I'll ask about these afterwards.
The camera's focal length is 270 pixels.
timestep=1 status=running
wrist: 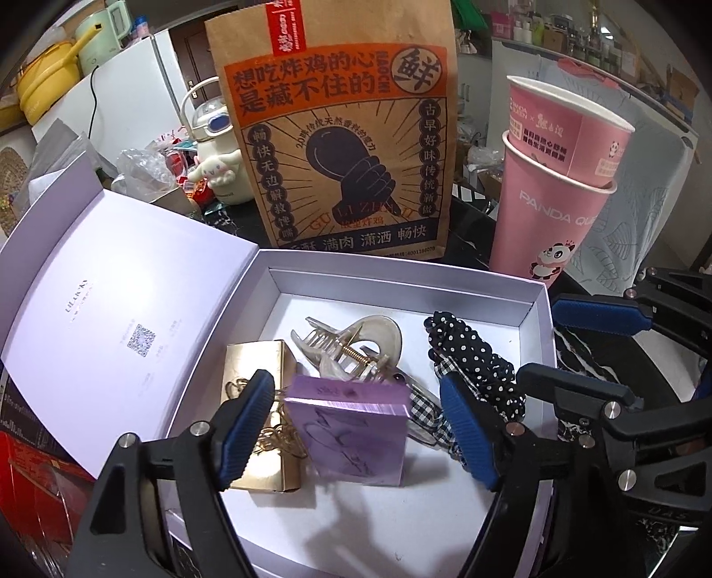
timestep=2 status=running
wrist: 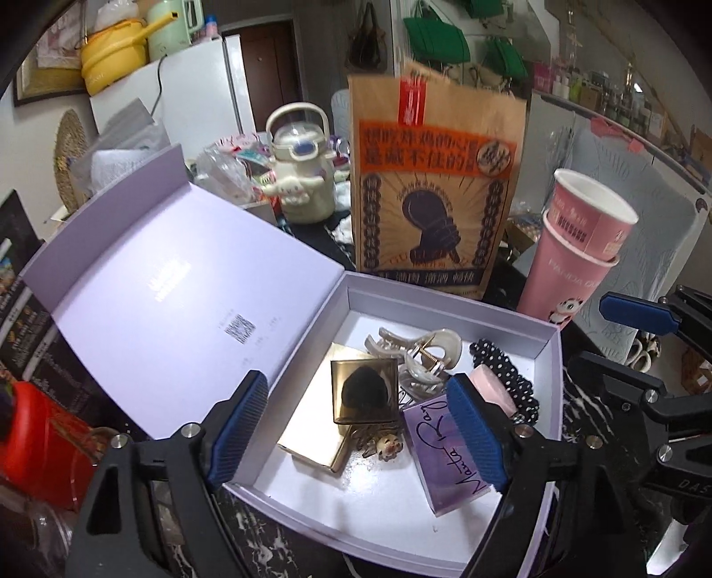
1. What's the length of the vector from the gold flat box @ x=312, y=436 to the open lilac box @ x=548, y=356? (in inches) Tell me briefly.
Close to 8.7 inches.
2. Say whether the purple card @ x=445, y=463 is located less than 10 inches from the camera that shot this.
Yes
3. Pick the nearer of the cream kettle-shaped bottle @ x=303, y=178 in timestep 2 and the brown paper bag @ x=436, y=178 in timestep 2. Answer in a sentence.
The brown paper bag is closer to the camera.
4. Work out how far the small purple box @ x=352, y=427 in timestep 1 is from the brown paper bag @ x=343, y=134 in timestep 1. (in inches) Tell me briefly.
Approximately 6.7 inches.
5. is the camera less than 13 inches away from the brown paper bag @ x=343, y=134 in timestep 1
Yes
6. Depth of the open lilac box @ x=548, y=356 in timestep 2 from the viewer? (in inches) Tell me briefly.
About 8.2 inches.
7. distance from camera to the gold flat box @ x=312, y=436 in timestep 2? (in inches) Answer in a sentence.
I'd say 7.0 inches.
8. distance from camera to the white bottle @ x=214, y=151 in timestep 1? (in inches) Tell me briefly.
Maybe 11.0 inches.
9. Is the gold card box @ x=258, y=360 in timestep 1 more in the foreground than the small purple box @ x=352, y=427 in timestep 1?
No
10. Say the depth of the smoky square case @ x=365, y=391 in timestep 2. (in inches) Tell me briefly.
Maybe 7.0 inches.
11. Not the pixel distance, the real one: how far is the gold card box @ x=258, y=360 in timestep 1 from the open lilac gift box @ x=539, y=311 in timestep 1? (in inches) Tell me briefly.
roughly 7.6 inches
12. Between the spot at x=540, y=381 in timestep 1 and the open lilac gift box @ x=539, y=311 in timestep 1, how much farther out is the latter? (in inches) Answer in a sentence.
It's 2.7 inches deeper.
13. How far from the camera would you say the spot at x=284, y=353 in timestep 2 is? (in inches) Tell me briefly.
About 8.0 inches from the camera.
